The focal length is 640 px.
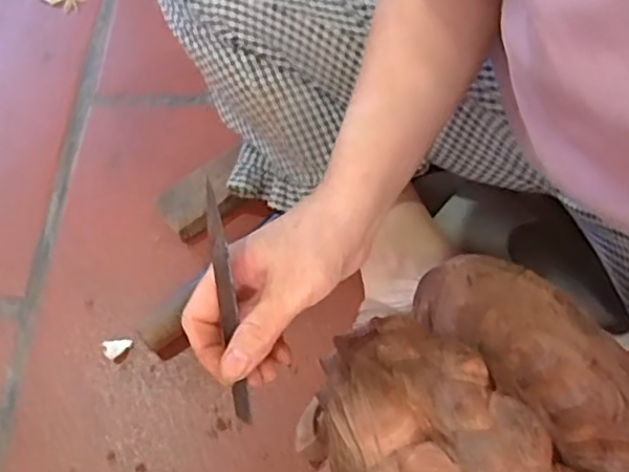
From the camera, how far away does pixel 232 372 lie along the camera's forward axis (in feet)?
1.159

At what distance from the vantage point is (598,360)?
362 mm

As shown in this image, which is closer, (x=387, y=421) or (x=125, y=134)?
(x=387, y=421)

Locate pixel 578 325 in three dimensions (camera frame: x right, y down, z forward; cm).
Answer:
(15.2, 5.2, 37.0)

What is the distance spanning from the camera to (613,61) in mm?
238

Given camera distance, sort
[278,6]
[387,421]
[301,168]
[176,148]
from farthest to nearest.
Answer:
[176,148] > [301,168] > [278,6] > [387,421]

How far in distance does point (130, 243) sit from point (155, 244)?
25mm

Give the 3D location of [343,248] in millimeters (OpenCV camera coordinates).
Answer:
(16, 7, 361)

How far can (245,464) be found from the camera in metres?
0.555

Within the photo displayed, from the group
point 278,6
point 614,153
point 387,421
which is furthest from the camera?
point 278,6

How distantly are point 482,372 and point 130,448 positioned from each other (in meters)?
0.340

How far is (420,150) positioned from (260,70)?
0.699 ft

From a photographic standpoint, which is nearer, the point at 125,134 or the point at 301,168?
the point at 301,168

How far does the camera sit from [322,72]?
21.45 inches

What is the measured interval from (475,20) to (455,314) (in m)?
0.186

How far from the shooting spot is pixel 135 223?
2.133ft

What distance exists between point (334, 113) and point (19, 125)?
0.399 metres

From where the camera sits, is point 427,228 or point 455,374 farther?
point 427,228

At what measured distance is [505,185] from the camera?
1.856ft

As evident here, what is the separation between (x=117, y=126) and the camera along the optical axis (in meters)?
0.704

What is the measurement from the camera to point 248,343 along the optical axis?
0.351 m

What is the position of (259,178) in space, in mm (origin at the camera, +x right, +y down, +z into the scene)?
(-54, -56, 632)

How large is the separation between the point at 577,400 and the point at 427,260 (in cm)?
21.4
